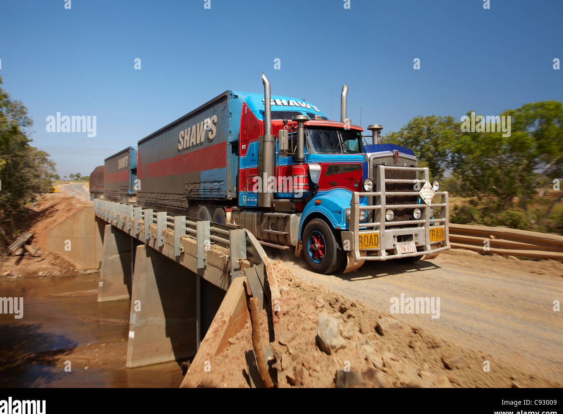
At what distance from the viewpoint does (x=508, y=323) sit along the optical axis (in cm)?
473

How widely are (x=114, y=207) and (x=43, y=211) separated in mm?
15332

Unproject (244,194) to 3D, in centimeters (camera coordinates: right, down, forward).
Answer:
(-101, -36, 971)

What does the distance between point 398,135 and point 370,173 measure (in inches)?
318

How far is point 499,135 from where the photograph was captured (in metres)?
10.5

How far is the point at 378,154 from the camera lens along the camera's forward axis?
6.90 meters

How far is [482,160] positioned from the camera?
35.8 ft

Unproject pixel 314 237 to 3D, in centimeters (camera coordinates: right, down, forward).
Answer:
(66, 60, 696)

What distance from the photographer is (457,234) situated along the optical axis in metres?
9.25

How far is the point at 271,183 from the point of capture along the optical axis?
833cm

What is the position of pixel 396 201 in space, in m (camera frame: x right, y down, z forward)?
(2.27, -0.11, 6.96)

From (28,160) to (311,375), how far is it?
29947 mm

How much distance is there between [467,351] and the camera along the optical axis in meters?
3.84

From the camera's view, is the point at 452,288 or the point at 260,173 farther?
the point at 260,173

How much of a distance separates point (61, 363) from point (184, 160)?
8829 mm

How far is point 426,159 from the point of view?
12902 mm

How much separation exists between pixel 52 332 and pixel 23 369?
13.3ft

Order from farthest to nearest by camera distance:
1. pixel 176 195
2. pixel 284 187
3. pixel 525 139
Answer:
pixel 176 195 > pixel 525 139 > pixel 284 187

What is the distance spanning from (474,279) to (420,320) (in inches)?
106

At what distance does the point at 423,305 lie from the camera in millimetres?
5187
